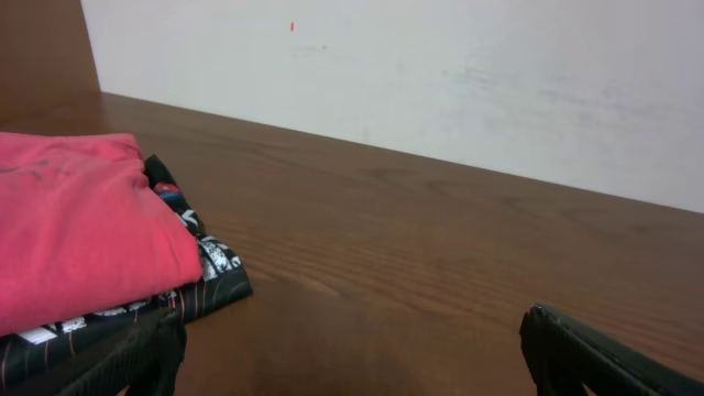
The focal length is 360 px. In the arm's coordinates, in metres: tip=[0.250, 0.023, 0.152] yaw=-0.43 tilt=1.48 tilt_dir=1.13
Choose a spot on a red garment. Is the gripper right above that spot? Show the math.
Red garment: at (99, 248)
Spot straight below the gripper: below the picture
Offset right in the picture: about -0.151 m
Offset up in the picture: about 0.116 m
Picture right, in the arm's axes = (cos(yaw), sin(yaw)) = (cos(-0.43), sin(-0.43)) = (0.909, -0.417)
Picture up, in the arm's axes = (-sin(yaw), cos(yaw)) = (0.417, 0.909)
Move = offset right * picture right + offset up * picture up = -0.151 * (0.909, -0.417) + 0.116 * (0.417, 0.909) = (-0.089, 0.168) m
New position = tip + move = (0.250, 0.023) + (-0.089, 0.168) = (0.161, 0.191) m
Distance to move = sqrt((-0.089)^2 + 0.168^2) = 0.190 m
Lined up (within 0.02 m)? 0.190 >= 0.02, so no
